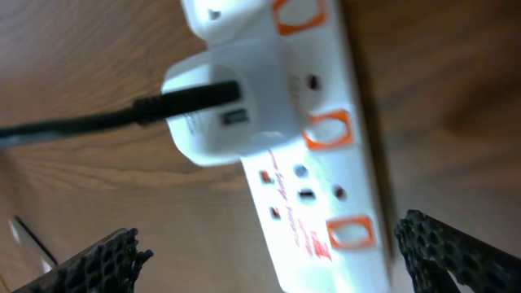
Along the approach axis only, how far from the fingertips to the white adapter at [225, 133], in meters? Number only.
0.03
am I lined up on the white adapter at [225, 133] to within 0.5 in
No.
